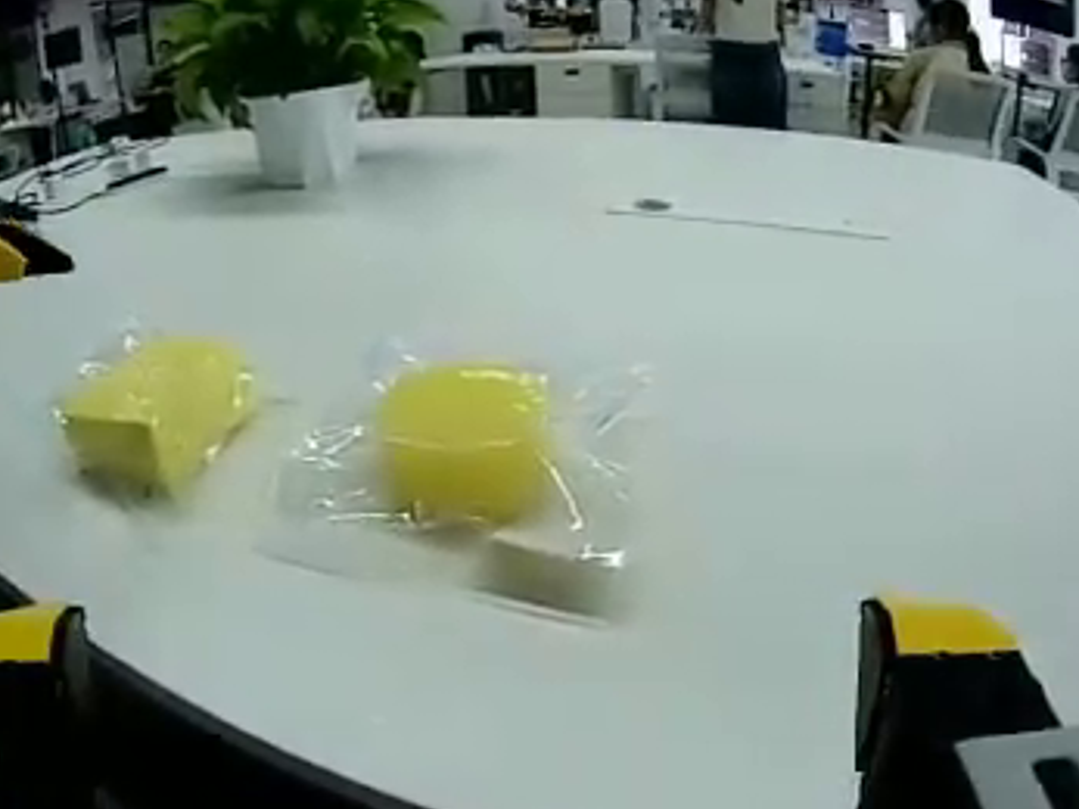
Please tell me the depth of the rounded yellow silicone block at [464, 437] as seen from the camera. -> It's about 26 cm away.
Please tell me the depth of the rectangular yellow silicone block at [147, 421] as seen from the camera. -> It's about 27 cm away.
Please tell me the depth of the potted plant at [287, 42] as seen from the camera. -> It's about 72 cm away.
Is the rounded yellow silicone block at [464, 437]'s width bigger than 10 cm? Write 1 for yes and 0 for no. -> 0
